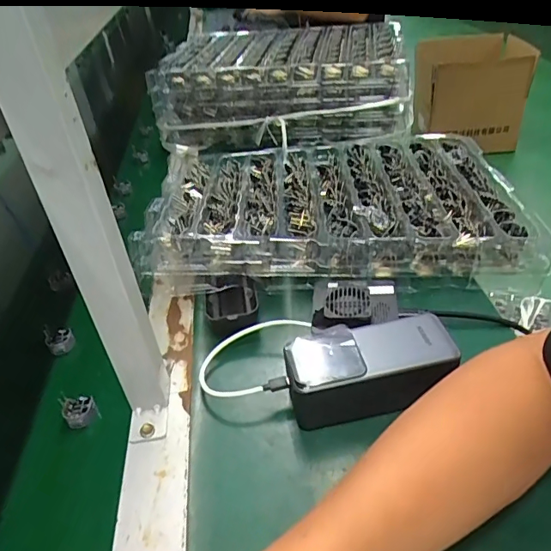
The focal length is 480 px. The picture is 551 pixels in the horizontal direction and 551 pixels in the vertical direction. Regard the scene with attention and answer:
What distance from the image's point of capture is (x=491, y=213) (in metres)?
0.51

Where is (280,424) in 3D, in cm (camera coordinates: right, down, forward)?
(0.4, 11.8, 38.4)

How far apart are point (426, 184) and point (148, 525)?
0.46m

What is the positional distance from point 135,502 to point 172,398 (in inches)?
3.62

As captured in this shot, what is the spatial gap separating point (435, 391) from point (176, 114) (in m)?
0.65

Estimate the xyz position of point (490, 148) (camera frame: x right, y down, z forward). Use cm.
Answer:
(107.5, -63.7, 242.2)

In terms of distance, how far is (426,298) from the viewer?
0.48m

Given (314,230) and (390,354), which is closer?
(390,354)

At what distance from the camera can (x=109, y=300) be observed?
0.33m

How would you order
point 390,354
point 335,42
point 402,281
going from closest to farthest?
point 390,354 < point 402,281 < point 335,42

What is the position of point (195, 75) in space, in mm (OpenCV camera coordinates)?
(-127, -316, 767)

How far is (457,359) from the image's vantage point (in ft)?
1.20

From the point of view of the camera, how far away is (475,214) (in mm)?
516

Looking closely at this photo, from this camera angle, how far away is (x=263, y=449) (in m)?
0.37

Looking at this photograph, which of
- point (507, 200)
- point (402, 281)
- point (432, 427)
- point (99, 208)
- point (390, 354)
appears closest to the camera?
point (432, 427)

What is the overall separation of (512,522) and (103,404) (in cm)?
34.2

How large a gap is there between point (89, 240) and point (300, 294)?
23.6 centimetres

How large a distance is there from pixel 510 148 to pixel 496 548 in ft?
8.93

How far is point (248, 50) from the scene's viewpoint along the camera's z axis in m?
0.83

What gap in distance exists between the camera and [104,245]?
1.010 ft

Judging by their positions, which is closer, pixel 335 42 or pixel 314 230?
pixel 314 230

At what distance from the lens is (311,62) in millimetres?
717
